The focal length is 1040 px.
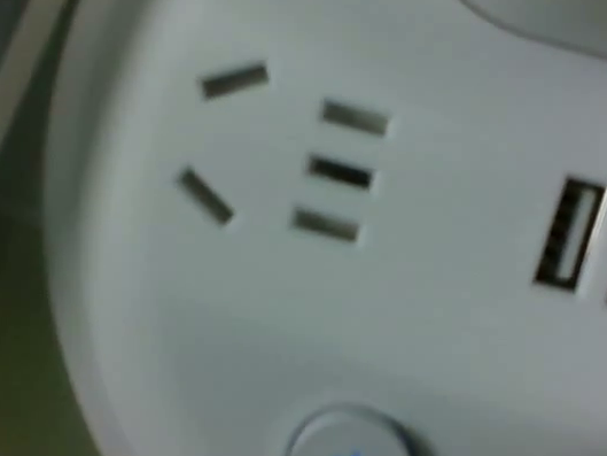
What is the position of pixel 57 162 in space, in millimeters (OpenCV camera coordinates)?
(-29, -8, 126)

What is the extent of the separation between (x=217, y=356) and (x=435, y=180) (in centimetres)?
3.3

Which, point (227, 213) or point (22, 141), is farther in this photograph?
point (22, 141)

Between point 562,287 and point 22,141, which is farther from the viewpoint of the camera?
point 22,141

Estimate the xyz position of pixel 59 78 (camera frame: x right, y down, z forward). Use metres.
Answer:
(-0.029, -0.018, 0.124)

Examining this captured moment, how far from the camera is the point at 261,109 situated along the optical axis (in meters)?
0.119

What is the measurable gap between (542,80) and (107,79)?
0.162 ft

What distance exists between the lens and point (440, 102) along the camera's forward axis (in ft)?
0.382

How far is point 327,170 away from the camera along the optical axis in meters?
0.119

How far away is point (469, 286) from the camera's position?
0.120 meters

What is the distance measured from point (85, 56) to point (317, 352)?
0.143 feet

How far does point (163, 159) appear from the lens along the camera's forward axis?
12.1 centimetres

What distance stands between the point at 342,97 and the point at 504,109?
18 millimetres

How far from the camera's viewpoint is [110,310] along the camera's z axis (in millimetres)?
126

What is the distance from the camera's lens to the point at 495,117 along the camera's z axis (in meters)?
0.116

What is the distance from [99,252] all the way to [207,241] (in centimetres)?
1.4

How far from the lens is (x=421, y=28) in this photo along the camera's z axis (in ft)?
0.378

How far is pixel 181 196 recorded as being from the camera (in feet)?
0.398

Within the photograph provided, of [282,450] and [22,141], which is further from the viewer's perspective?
[22,141]

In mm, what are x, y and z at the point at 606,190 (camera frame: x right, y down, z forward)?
(34, -4, 117)

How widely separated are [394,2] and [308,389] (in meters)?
0.046
